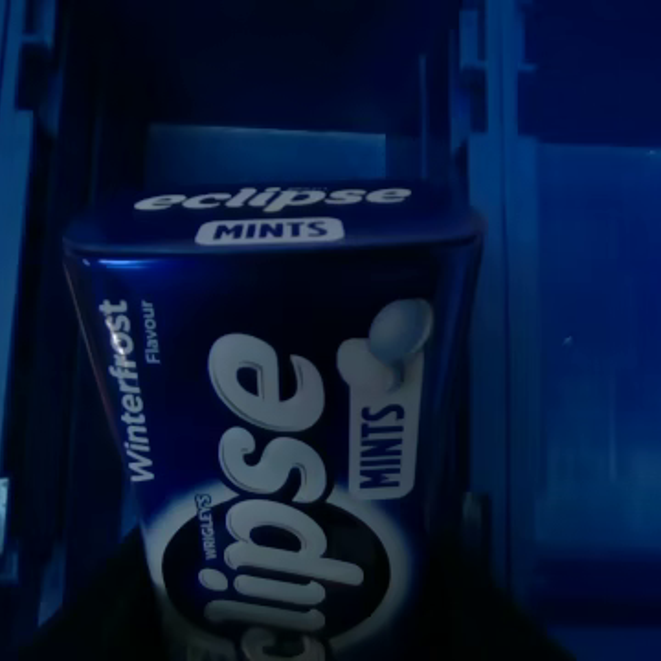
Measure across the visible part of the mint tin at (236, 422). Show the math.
Actual size: about 3.5 cm
Endpoints: (112, 424), (448, 419)
Size in the image = sqrt((448 - 112)^2 + (424 - 419)^2) = 336 px
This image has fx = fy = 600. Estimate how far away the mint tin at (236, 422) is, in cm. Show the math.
Depth = focal length * actual size / size in the image = 600 * 3.5 / 336 = 6.2 cm
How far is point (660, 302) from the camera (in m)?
0.197
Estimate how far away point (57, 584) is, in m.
0.134
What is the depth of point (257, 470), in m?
0.063
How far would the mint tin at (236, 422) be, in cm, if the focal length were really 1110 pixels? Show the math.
Depth = focal length * actual size / size in the image = 1110 * 3.5 / 336 = 11.6 cm
